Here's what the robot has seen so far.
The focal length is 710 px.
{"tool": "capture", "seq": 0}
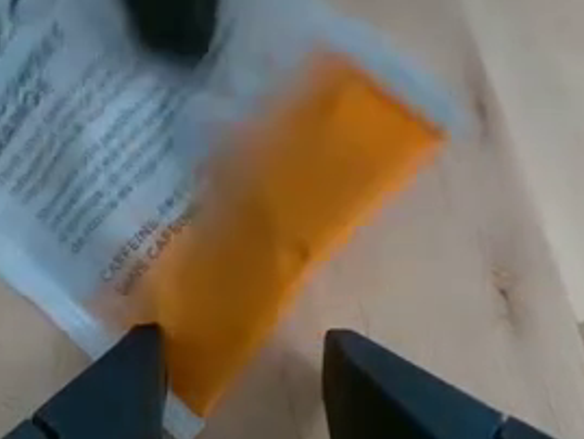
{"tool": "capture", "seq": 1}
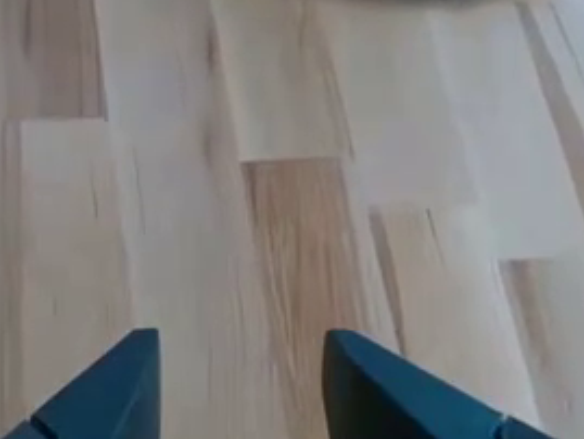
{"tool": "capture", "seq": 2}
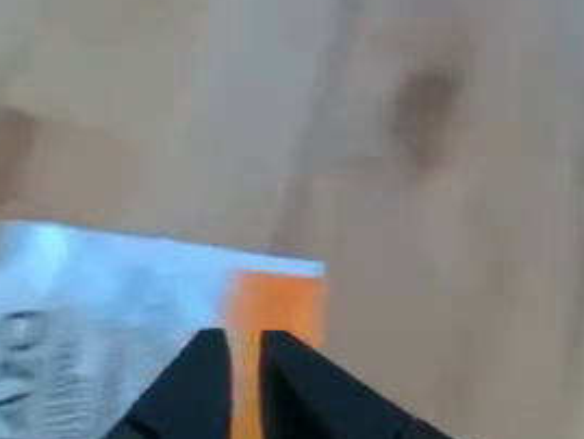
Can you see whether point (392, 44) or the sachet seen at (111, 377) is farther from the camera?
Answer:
Point (392, 44).
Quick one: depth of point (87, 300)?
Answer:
16.7 centimeters.
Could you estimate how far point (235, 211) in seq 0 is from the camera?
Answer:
10.0 centimeters.
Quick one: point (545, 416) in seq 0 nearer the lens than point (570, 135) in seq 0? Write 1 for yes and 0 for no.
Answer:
1
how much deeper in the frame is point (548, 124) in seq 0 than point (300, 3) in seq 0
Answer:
4.7 centimeters.
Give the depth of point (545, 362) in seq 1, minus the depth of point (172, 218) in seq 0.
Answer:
15.7 centimeters.
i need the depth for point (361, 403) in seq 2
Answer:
8.0 centimeters.
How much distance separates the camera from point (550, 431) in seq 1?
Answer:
25.0 centimeters.
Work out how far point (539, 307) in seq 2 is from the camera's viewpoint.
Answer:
19.4 centimeters.
